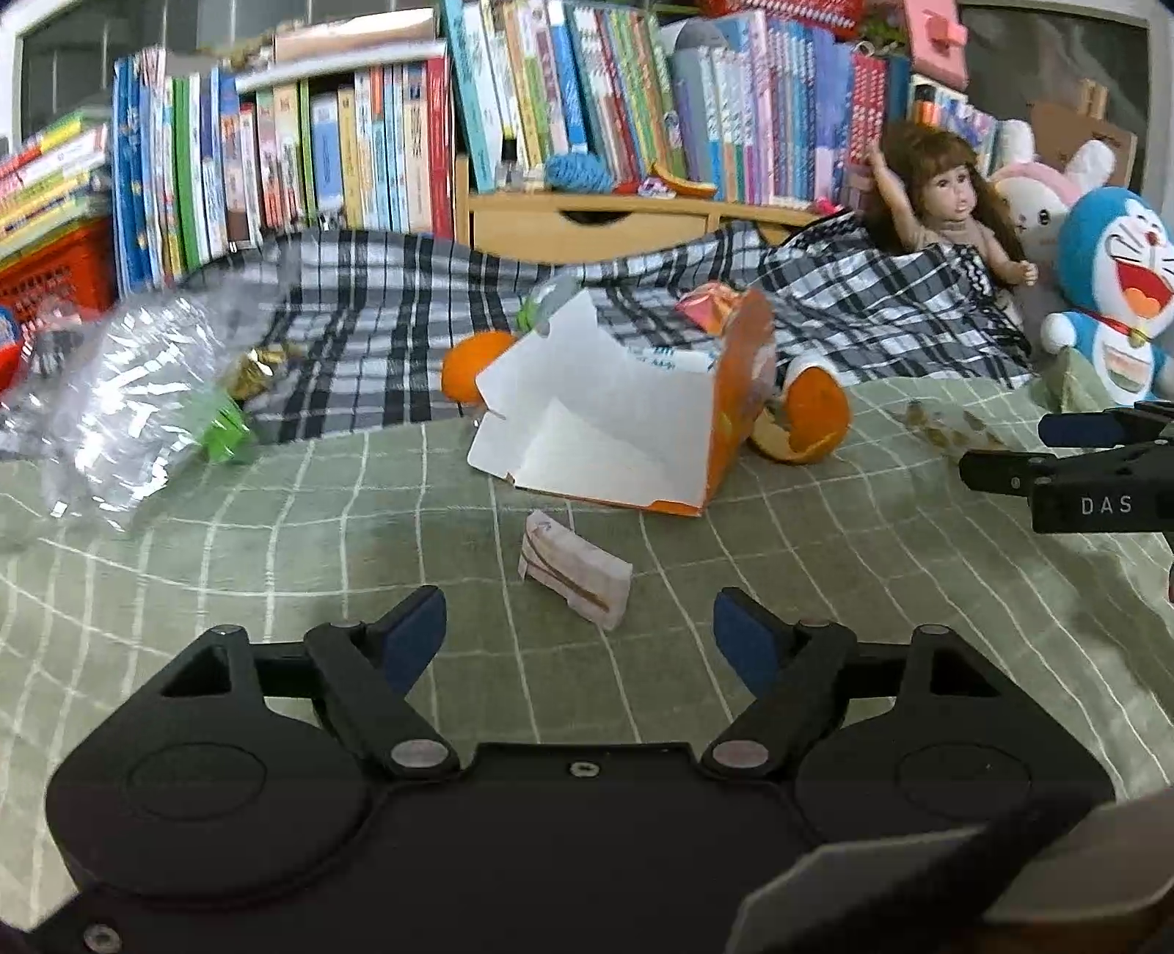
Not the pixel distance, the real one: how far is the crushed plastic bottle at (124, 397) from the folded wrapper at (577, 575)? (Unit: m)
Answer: 0.196 m.
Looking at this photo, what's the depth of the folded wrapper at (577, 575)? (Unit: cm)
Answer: 18.2 cm.
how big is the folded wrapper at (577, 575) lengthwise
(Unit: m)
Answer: 0.043 m.
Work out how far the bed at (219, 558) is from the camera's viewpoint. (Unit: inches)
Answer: 7.1 in.
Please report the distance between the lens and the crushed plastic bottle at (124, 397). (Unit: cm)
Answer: 16.4 cm.
